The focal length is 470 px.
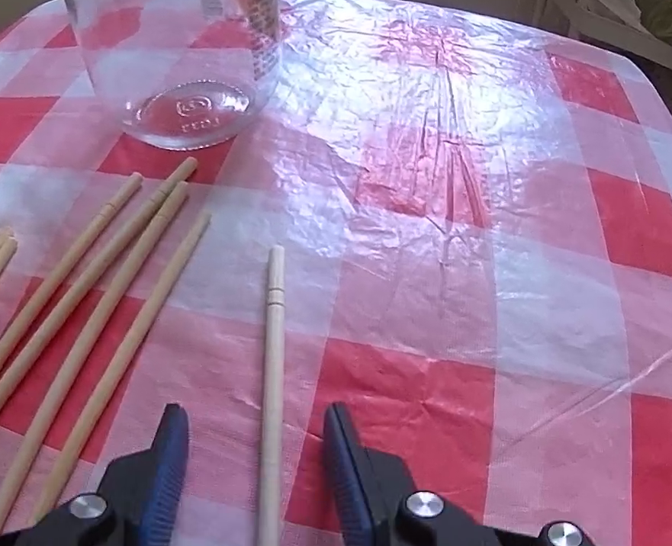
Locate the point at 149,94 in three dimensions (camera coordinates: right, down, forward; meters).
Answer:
(-0.072, -0.073, 0.168)

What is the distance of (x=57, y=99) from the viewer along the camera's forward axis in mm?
215

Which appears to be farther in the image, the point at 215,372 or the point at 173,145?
the point at 173,145

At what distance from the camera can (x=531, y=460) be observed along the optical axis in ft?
0.409

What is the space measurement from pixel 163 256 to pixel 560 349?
14.3 cm

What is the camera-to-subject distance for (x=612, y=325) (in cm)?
15.4

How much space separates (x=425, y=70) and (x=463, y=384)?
0.177m

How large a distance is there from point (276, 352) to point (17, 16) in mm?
1426

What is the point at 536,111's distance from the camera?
0.745ft

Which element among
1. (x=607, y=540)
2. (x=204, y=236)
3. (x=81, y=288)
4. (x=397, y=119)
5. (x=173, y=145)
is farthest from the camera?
(x=397, y=119)

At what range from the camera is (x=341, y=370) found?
0.456 ft

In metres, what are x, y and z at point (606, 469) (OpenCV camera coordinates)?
(0.090, 0.059, 0.123)

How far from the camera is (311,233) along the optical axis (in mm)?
168

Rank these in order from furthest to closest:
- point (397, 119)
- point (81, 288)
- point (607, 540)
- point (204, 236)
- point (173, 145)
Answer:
point (397, 119), point (173, 145), point (204, 236), point (81, 288), point (607, 540)

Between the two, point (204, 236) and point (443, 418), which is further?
point (204, 236)

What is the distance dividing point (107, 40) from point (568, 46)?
0.966ft

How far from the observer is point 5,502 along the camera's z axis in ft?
0.328

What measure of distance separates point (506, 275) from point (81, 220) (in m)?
0.163

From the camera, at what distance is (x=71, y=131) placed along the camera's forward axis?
199 millimetres

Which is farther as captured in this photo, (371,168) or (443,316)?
(371,168)

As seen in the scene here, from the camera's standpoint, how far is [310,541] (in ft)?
0.356

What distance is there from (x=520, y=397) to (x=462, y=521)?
0.072 meters

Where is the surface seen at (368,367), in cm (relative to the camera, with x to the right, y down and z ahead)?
(1.0, 2.8, 14.0)
